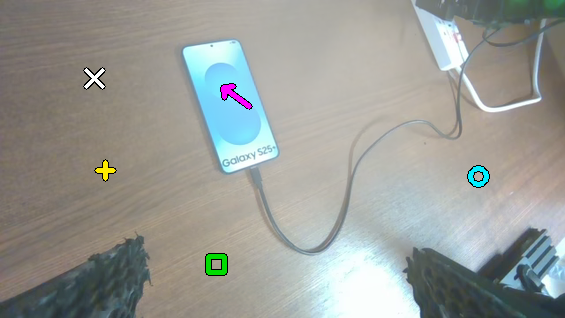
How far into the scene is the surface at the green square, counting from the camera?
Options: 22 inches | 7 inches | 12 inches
12 inches
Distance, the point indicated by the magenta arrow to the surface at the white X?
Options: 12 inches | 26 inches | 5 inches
5 inches
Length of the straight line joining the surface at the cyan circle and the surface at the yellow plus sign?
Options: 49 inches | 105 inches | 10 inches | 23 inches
23 inches
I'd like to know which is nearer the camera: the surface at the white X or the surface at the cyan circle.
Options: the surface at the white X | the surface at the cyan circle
the surface at the white X
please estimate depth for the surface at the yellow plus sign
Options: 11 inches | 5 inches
11 inches
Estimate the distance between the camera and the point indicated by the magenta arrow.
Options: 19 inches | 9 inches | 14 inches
14 inches
